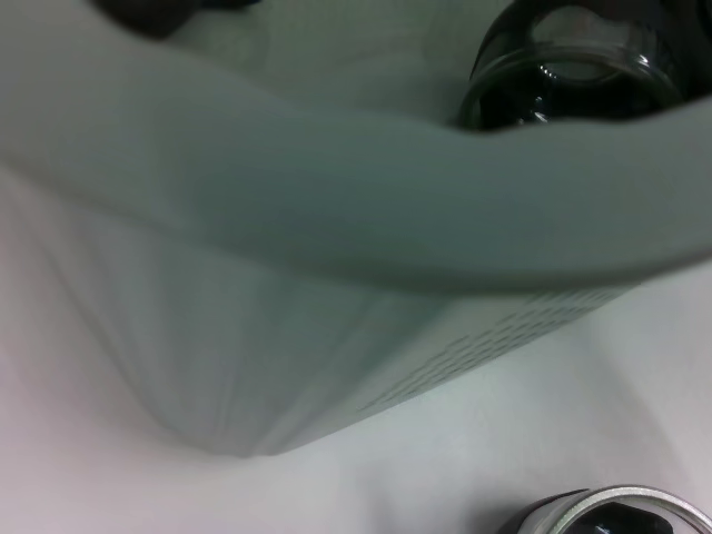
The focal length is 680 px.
Q1. distance the spot at pixel x=211, y=22 and the spot at pixel x=648, y=289
[centimetres] A rough figure will do.
A1. 20 cm.

Q2. Could you tell me how far apart the spot at pixel x=574, y=19 and the spot at pixel x=138, y=498 really are in centimetres? A rough figure will do.
A2. 20 cm.

Q3. Give me the depth of the spot at pixel x=21, y=335. [centimetres] A rough figure will do.
A3. 21 cm.

